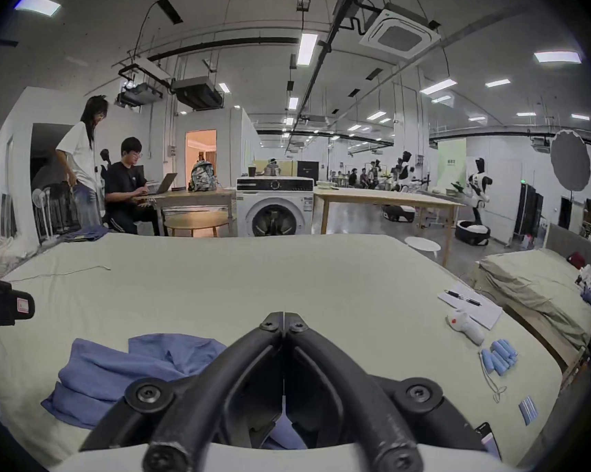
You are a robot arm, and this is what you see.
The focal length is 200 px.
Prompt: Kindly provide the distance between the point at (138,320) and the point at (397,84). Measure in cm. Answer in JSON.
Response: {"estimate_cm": 799.6}

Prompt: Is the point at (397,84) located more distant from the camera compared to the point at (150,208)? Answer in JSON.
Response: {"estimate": true}

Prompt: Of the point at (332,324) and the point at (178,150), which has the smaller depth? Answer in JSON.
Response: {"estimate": "point at (332,324)"}

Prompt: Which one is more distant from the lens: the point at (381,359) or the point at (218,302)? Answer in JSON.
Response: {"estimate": "point at (218,302)"}

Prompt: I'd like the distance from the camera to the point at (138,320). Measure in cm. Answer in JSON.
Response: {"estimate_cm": 34.3}

